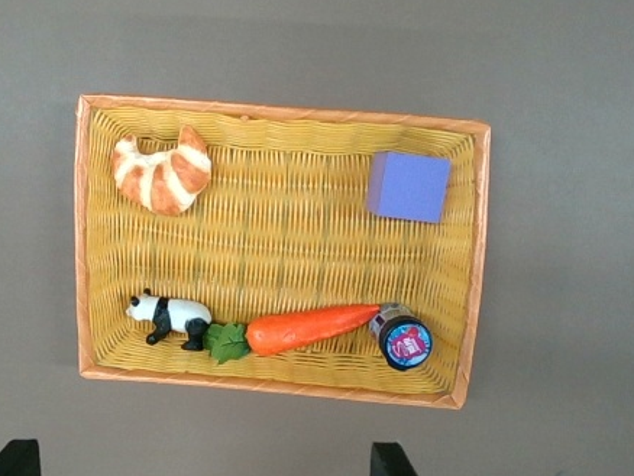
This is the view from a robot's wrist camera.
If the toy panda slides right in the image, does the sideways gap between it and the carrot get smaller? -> Yes.
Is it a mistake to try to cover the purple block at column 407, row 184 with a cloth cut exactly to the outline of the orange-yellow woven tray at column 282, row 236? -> No.
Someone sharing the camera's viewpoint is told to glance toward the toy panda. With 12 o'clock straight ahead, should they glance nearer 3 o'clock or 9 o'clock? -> 9 o'clock.
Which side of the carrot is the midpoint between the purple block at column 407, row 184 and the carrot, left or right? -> Right.
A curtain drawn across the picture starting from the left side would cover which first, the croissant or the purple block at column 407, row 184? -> The croissant.
